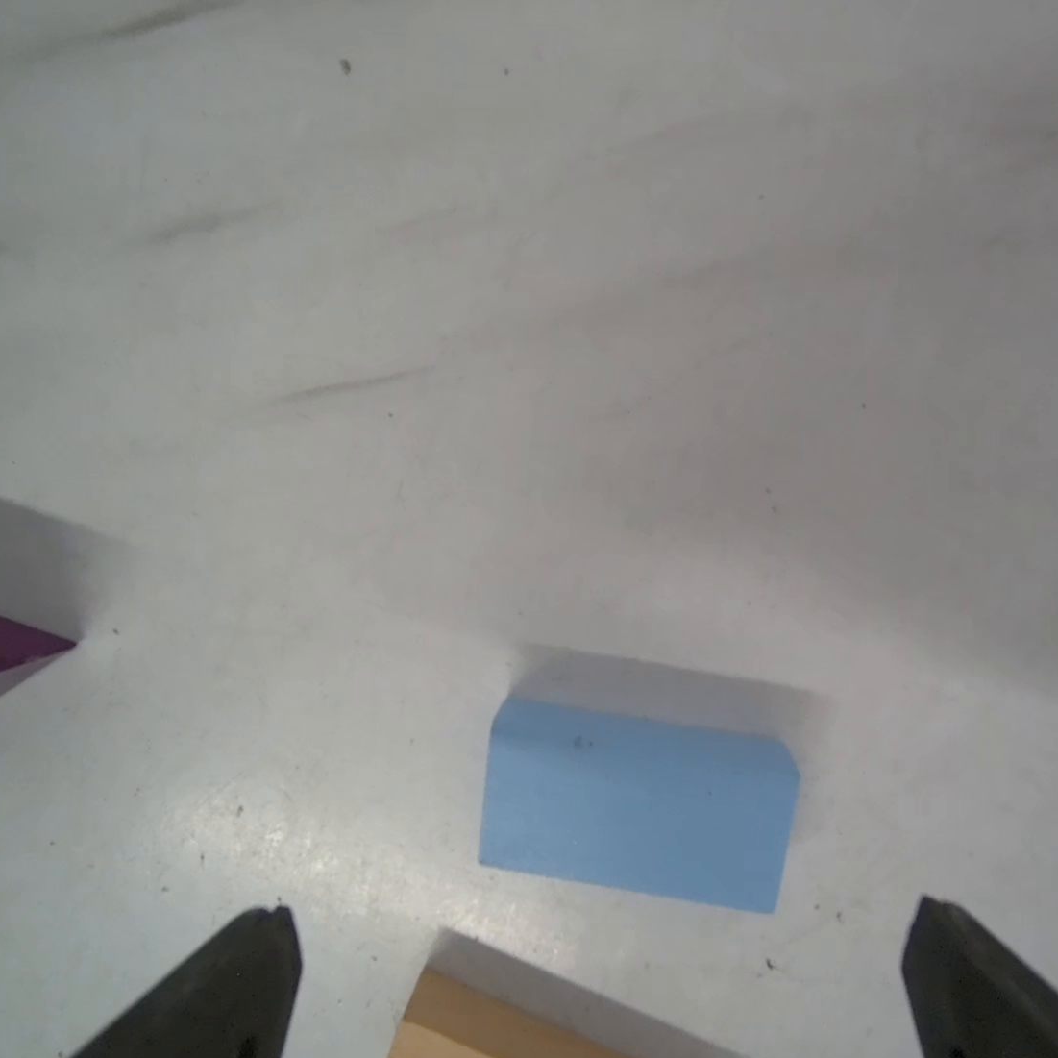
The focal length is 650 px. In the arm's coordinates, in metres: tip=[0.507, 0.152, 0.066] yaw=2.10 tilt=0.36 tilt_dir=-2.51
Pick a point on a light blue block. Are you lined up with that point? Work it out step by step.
Light blue block: pixel (624, 802)
Spot straight below the gripper: (614, 837)
Error right in the image ≈ 0.002 m
Error up in the image ≈ 0.007 m
Image right, in the arm's axes = (cos(yaw), sin(yaw)) = (cos(2.10), sin(2.10)) = (-0.505, 0.863)
Image up, in the arm's axes = (-sin(yaw), cos(yaw)) = (-0.863, -0.505)
Move = error right × image right + error up × image up = 0.002 × (-0.505, 0.863) + 0.007 × (-0.863, -0.505) = (-0.007, -0.002) m
Goal = tip + move = (0.507, 0.152) + (-0.007, -0.002) = (0.500, 0.150) m
Distance to move = √((-0.007)² + (-0.002)²) = 0.007 m
Lined up (within 0.02 m)? 0.007 < 0.02, so yes
